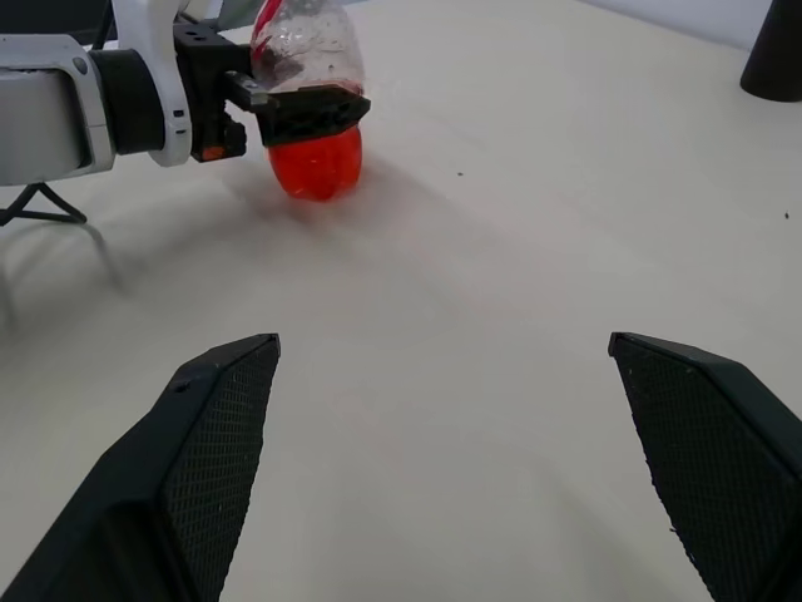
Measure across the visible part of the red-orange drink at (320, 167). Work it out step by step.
True size ≈ 6.0 cm
Opposite edges: (277, 179), (361, 157)
Size in the image = √((361 − 277)² + (179 − 157)²) = 87 px
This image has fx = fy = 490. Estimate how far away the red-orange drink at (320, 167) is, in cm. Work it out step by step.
Depth = focal length × true size / size in the image = 490 × 6.0 / 87 = 33.8 cm
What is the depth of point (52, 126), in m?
0.230
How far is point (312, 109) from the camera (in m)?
0.268
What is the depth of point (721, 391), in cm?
7.2
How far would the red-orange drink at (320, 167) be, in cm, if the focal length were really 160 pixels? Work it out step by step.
Depth = focal length × true size / size in the image = 160 × 6.0 / 87 = 11.0 cm
